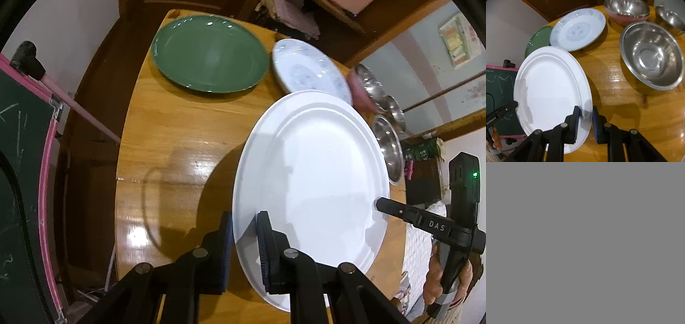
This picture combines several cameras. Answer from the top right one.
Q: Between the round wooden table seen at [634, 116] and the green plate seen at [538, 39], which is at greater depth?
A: the green plate
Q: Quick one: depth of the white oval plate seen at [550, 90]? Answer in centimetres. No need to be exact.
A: about 15 cm
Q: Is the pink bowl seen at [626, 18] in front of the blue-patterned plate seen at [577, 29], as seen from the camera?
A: yes
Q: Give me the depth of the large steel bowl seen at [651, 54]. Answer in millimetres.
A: about 156 mm
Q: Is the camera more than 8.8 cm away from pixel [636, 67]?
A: yes
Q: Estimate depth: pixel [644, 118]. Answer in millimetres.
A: about 146 mm
